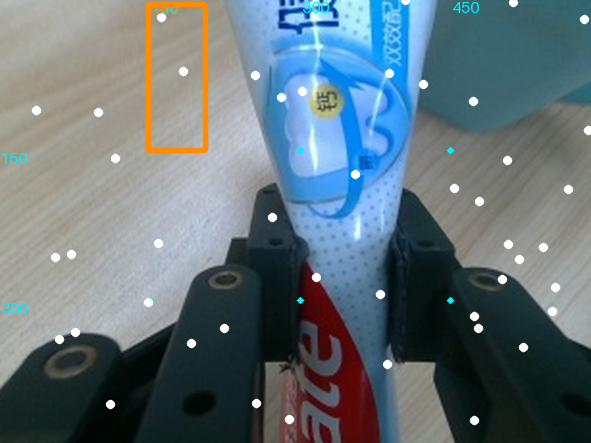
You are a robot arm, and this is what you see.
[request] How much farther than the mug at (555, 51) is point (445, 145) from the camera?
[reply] Around 6.5 cm
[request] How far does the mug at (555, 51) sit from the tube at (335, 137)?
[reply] Around 9.4 cm
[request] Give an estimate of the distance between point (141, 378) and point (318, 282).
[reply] Around 3.6 cm
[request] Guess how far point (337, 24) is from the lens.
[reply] Around 7.5 cm
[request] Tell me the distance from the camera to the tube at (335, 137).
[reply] Around 7.8 cm
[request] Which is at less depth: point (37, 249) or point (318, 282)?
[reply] Point (318, 282)
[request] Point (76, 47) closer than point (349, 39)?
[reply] No
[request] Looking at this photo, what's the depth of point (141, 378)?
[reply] Around 6.8 cm
